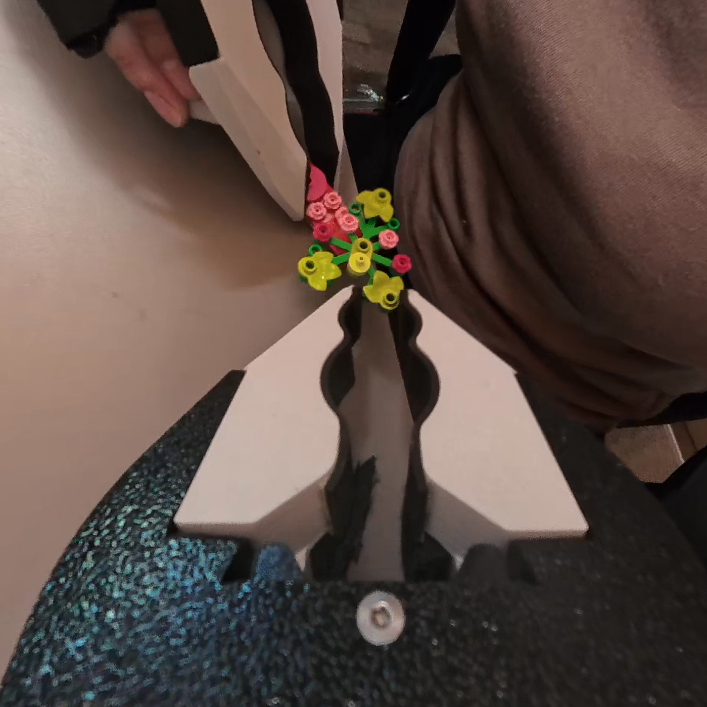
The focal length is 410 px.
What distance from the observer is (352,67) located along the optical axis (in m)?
1.30

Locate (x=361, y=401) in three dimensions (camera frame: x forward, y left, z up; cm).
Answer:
(16.8, -0.4, -1.9)

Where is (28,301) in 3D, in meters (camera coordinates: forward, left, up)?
(0.134, 0.102, 0.017)

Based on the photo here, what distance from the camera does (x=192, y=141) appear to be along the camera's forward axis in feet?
0.55

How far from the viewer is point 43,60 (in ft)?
0.50

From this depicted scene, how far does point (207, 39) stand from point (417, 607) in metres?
0.14

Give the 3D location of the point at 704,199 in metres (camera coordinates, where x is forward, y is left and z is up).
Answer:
(0.154, -0.144, 0.063)

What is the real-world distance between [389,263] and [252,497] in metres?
0.11

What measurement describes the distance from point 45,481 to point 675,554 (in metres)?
0.15

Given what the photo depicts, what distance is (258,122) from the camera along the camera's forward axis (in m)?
0.13

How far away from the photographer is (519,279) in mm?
258

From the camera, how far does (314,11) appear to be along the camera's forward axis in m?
0.14

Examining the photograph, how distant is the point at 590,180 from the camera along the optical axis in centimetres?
17.9

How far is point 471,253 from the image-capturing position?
27.1 centimetres

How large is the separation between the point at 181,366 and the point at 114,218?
0.195 ft

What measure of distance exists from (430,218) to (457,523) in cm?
26.8

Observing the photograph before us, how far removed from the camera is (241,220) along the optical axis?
0.17 metres
